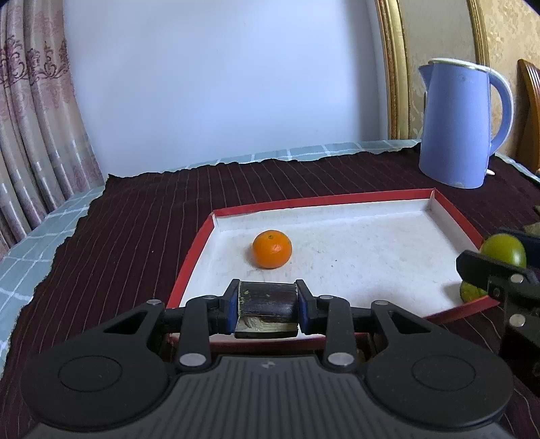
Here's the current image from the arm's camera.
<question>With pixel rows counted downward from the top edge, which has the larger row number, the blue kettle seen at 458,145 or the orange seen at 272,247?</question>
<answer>the orange</answer>
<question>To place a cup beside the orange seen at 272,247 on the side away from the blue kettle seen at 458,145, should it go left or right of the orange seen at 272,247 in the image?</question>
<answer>left</answer>
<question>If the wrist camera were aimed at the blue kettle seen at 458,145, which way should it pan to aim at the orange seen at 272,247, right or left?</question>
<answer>left</answer>
